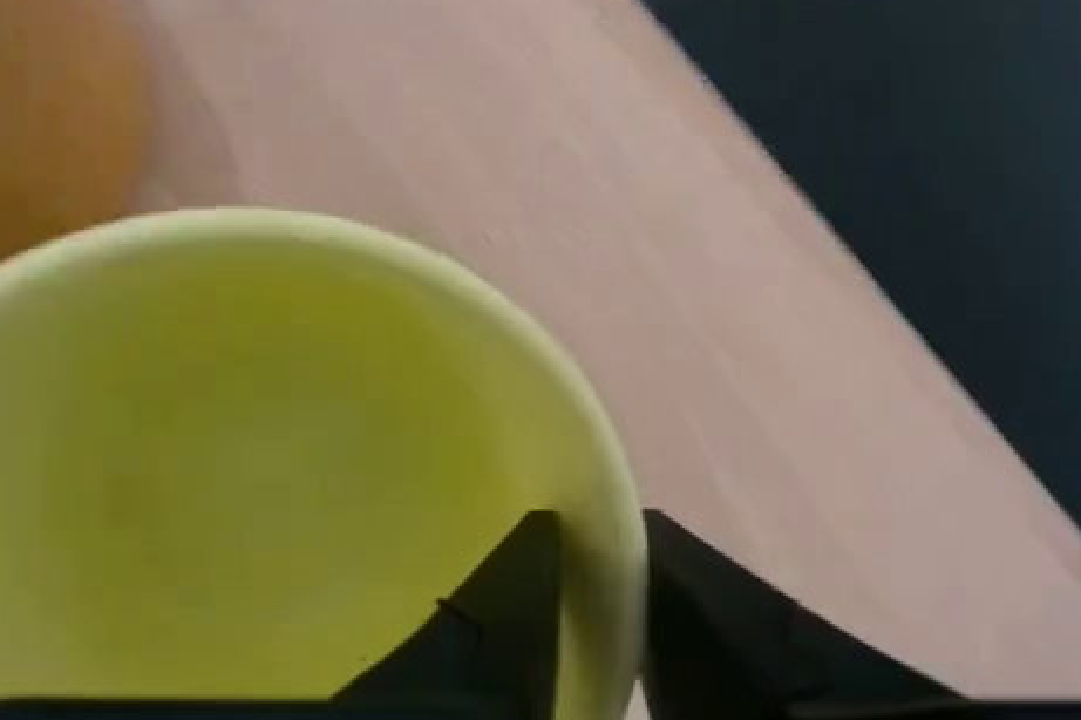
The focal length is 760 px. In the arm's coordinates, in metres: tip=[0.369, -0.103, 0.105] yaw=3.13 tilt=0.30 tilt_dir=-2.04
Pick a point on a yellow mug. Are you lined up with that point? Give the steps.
Yellow mug: at (153, 479)
Going straight down, the gripper lands at: (598, 538)
Gap right in the picture ≈ -0.070 m
Gap up in the picture ≈ 0.004 m
Picture right, in the arm's axes = (cos(yaw), sin(yaw)) = (cos(3.13), sin(3.13)) = (-1.000, 0.012)
Picture up, in the arm's axes = (-sin(yaw), cos(yaw)) = (-0.012, -1.000)
Move = gap right × picture right + gap up × picture up = -0.070 × (-1.000, 0.012) + 0.004 × (-0.012, -1.000) = (0.070, -0.005) m
New position = tip + move = (0.369, -0.103) + (0.070, -0.005) = (0.439, -0.108) m
Length of the move = √(0.070² + (-0.005)²) = 0.070 m
Lined up (within 0.02 m)? 0.070 ≥ 0.02, so no
